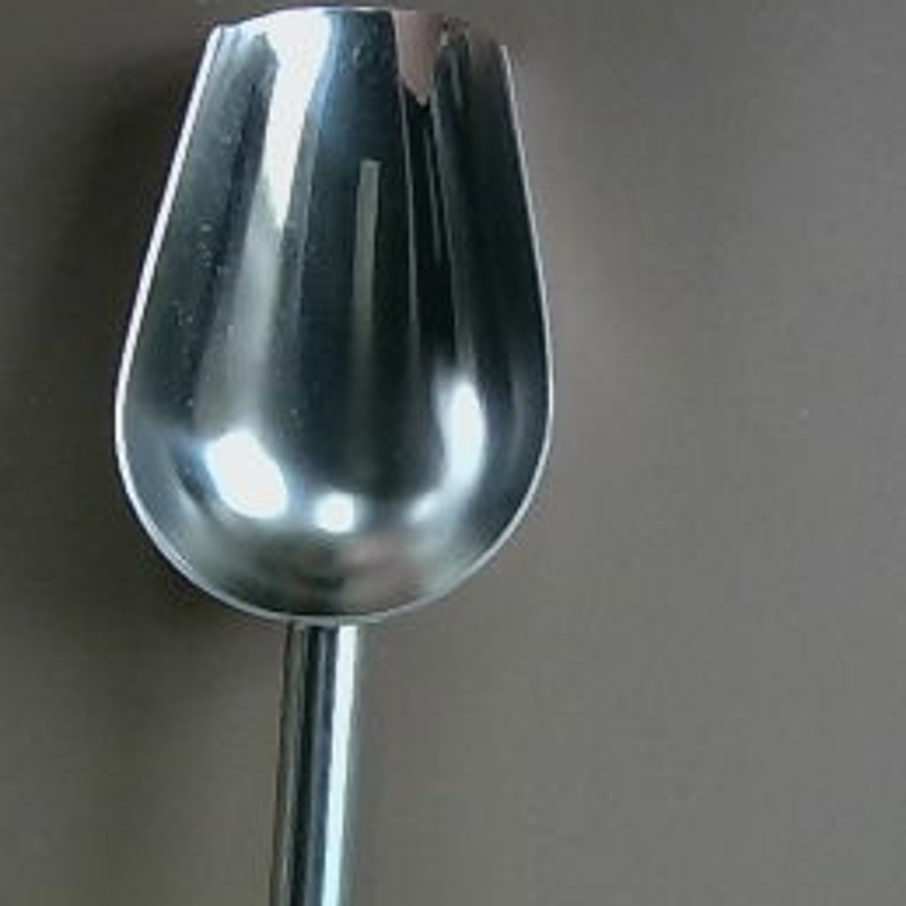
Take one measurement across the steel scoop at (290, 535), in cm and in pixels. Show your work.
Real size ≈ 7.8 cm
Edges: (148, 535), (505, 535)
Size in pixels = 505 - 148 = 357 px
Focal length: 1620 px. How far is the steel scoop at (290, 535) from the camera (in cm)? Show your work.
Distance from the camera = focal length * real size / size in pixels = 1620 * 7.8 / 357 = 35.4 cm
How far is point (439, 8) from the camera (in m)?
0.391
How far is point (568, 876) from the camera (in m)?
0.403
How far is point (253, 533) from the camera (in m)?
0.366
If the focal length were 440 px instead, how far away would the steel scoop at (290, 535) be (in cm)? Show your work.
Distance from the camera = focal length * real size / size in pixels = 440 * 7.8 / 357 = 9.6 cm
